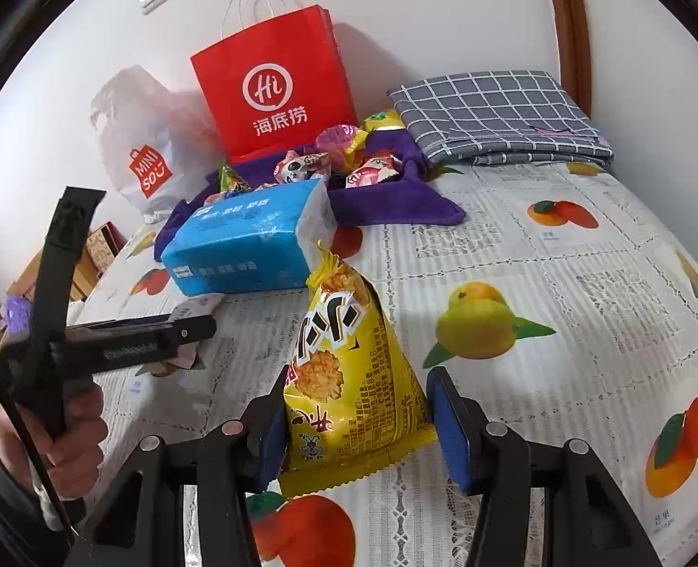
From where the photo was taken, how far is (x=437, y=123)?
0.358 meters

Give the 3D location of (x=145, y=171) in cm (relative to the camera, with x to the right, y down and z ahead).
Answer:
(-39.6, -22.2, 43.4)

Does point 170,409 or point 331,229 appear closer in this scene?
point 170,409

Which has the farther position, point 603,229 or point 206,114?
point 206,114

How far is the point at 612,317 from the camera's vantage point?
0.452 feet

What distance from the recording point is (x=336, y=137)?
331 mm

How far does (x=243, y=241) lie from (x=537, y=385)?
0.724 feet

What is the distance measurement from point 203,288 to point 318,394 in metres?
0.220

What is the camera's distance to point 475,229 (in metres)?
0.239

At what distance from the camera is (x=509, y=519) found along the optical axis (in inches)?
1.49

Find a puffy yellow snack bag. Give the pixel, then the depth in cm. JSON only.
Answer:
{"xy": [350, 378], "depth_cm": 8.5}

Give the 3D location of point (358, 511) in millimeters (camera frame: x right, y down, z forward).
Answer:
(3, 109, 108)

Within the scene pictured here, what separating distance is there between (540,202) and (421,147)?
0.167 m

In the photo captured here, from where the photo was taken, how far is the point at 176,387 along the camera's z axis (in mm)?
187

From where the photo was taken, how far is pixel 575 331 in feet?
0.468

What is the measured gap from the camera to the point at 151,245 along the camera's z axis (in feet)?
1.384

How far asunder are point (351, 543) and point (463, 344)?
0.421ft

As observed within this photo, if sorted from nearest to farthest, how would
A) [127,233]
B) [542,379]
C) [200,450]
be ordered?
[200,450]
[542,379]
[127,233]
